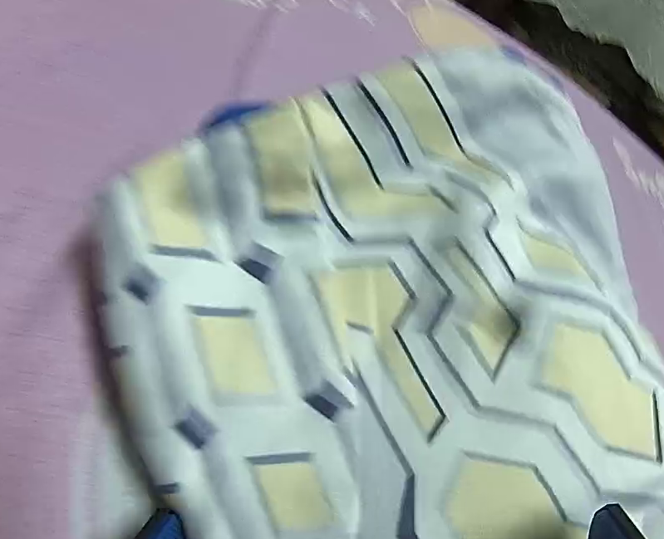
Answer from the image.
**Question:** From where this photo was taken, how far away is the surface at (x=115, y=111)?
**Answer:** 185 mm

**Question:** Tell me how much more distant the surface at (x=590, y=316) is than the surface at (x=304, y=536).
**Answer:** 33 mm

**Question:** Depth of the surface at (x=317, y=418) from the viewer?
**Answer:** 121 mm

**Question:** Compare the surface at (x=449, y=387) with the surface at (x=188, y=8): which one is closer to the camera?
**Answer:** the surface at (x=449, y=387)

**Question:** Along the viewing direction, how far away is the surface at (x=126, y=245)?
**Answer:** 132 mm

